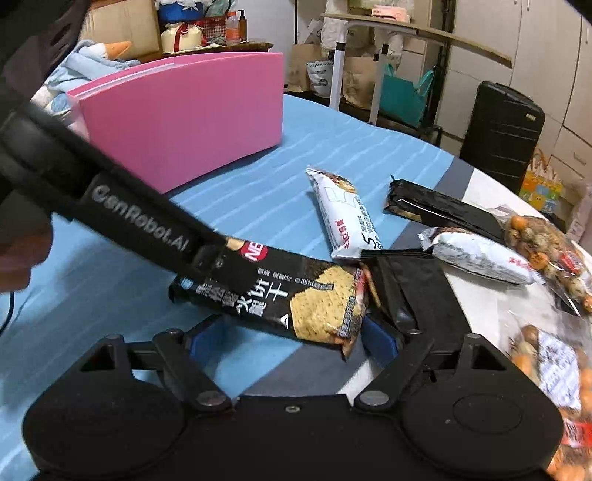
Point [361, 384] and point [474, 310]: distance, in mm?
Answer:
96mm.
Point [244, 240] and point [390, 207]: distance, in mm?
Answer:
129mm.
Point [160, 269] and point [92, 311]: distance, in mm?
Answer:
60mm.
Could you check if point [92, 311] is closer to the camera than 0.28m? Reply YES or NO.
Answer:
YES.
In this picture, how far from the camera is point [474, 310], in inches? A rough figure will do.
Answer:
6in.
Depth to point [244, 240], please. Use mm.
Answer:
180mm.
